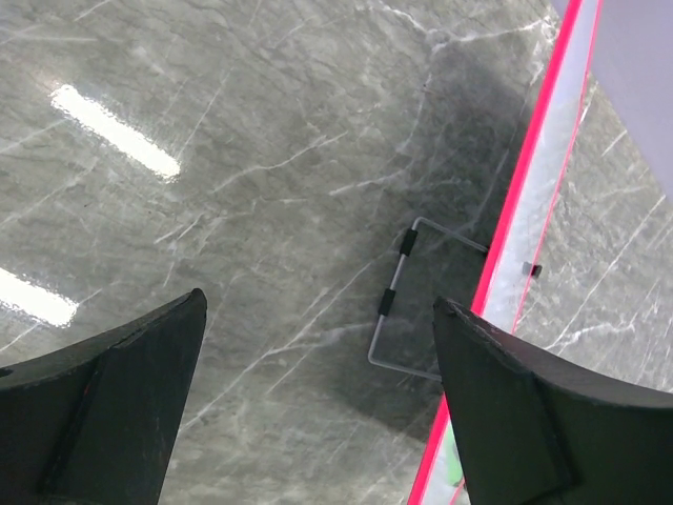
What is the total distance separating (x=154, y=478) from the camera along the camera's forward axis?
110 mm

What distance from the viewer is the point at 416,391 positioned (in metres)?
0.445

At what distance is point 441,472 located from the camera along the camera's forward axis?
22.5cm

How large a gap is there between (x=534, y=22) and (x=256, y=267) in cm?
40.9

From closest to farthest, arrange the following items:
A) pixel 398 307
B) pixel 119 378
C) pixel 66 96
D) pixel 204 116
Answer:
pixel 119 378 → pixel 66 96 → pixel 204 116 → pixel 398 307

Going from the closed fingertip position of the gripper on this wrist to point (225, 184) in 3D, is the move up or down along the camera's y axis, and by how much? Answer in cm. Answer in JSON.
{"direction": "up", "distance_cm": 7.3}

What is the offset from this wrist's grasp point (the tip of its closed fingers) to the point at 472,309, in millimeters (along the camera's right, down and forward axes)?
(72, 8, 47)

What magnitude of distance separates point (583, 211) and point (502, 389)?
1.779 ft

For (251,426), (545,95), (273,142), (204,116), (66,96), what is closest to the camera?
(545,95)

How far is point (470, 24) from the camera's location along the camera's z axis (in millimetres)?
414

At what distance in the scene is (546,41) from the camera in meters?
0.465

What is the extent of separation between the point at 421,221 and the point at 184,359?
32.5cm

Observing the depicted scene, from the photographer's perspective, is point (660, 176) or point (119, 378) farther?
point (660, 176)

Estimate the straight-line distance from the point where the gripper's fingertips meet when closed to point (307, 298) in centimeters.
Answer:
22.3

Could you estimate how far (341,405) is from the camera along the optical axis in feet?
1.322

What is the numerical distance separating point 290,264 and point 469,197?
0.214 metres

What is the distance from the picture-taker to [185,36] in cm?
29.8

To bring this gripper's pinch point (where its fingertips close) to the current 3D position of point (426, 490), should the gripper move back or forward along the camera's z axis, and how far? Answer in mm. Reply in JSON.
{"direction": "forward", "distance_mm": 48}

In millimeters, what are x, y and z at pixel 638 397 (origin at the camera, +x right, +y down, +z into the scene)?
(48, 22, 64)

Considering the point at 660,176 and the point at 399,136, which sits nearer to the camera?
the point at 399,136

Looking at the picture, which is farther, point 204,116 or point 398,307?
point 398,307

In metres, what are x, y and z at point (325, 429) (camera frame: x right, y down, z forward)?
(-0.009, 0.169, 0.398)

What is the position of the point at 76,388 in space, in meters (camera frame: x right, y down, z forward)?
(-0.048, 0.025, 0.076)

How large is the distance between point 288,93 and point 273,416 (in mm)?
281

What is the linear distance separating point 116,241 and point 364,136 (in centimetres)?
22.4

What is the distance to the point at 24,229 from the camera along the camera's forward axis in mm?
269

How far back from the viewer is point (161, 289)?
0.314m
